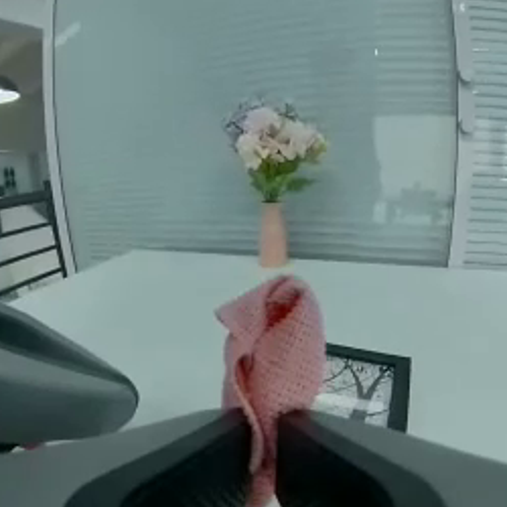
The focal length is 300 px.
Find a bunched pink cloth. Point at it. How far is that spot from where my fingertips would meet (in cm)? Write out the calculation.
Where the fingertips would meet: pixel (247, 400), depth ≈ 10.7 cm
Bunched pink cloth: pixel (274, 337), depth ≈ 10.7 cm
Forward = object depth − fingertip depth = 10.7 − 10.7 = 0.0 cm
Right of the fingertips ≈ 1.0 cm
Down from the fingertips ≈ -2.4 cm
Straight-line distance = √(forward² + right² + down²) = √(0.0² + 1.0² + (-2.4)²) = 2.6 cm
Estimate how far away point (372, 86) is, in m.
0.53
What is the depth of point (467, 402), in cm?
23.0
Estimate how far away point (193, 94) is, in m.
0.65
